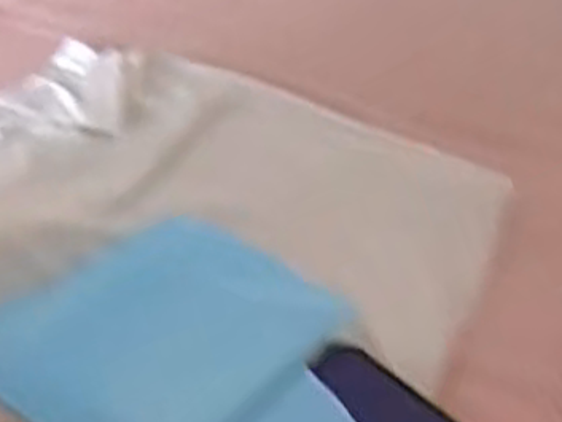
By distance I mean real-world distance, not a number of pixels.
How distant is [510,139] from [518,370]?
17.7 centimetres

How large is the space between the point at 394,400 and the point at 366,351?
0.86 inches

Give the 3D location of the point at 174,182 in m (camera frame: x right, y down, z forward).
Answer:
(-0.050, -0.013, 0.492)

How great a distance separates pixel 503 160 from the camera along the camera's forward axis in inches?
22.57

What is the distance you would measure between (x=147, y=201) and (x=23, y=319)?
92mm

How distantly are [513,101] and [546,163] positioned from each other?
0.172ft

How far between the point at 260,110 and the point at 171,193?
0.081 metres

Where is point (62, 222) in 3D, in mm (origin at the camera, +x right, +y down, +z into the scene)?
(-94, 5, 451)

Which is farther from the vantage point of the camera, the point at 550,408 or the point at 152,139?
the point at 152,139

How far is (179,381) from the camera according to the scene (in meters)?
0.388

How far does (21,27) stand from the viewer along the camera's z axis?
64.2 centimetres

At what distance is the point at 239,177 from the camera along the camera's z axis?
0.498m

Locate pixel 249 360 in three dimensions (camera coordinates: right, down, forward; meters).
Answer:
(-0.012, 0.056, 0.399)

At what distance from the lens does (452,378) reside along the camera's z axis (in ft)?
1.468

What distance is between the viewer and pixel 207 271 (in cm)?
44.0

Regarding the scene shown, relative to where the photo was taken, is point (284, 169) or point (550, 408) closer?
point (550, 408)

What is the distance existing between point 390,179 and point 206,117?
97mm

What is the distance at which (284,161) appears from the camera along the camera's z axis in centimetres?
50.7

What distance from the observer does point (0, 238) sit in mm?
434

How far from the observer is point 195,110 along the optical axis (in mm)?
539
